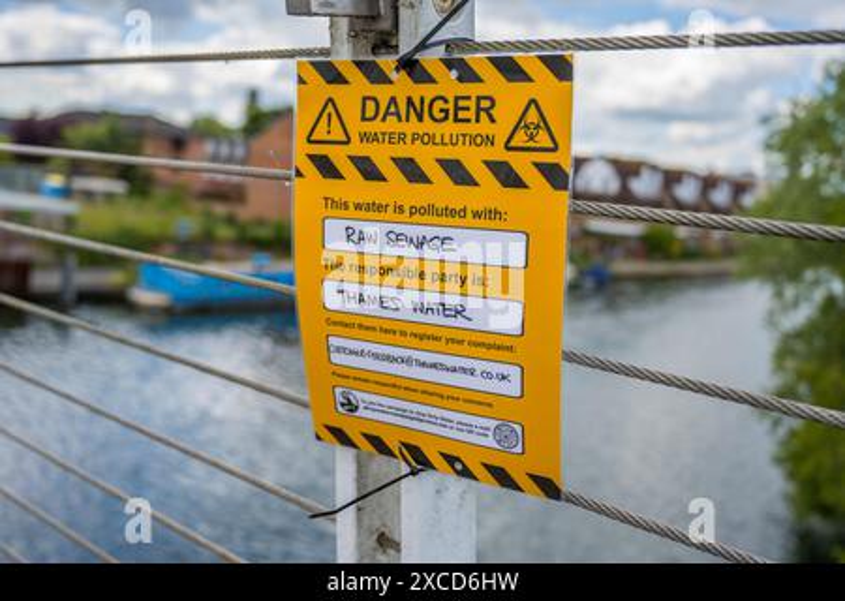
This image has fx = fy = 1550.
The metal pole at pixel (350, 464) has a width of 1.8 in.
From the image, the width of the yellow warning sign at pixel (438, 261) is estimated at 7.4 in.
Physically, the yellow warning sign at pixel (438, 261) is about 11.5 in in length.
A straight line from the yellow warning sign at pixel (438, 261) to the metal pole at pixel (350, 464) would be 7.6 in long.
